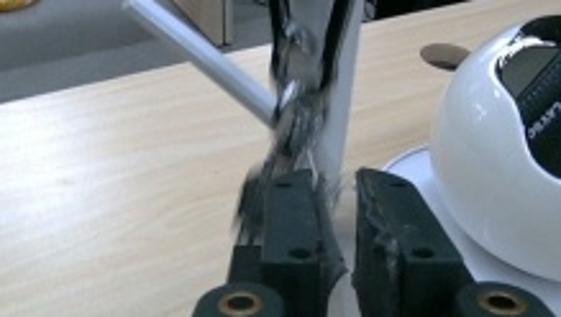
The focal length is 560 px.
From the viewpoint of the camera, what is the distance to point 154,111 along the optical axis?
399mm

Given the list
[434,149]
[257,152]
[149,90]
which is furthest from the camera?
[149,90]

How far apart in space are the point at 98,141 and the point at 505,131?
0.26 metres

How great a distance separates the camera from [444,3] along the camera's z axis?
1390 millimetres

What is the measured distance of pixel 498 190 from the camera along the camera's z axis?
0.767ft

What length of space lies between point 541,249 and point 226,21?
160.9 cm

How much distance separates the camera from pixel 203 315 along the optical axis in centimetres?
6.9

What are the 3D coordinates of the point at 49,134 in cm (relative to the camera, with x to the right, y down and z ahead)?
(-15.4, -1.6, 37.5)

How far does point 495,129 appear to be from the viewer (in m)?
0.23

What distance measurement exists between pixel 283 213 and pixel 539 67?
0.631 ft

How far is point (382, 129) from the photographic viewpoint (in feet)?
1.27

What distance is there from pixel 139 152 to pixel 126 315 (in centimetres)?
12.7

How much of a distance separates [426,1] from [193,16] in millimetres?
774

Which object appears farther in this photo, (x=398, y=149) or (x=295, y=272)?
(x=398, y=149)

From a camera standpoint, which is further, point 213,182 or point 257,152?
point 257,152

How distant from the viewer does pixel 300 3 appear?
12.8 centimetres

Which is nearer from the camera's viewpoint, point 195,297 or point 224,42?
point 195,297

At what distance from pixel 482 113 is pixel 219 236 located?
0.499 feet

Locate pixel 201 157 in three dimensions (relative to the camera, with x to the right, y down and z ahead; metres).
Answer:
(-0.051, -0.001, 0.359)

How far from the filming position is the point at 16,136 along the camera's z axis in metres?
0.37

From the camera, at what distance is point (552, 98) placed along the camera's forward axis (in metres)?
0.23

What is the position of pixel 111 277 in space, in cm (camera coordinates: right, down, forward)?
(-8.6, 6.1, 28.3)

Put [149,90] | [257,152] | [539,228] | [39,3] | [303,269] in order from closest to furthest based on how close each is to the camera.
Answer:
[303,269] → [539,228] → [257,152] → [149,90] → [39,3]
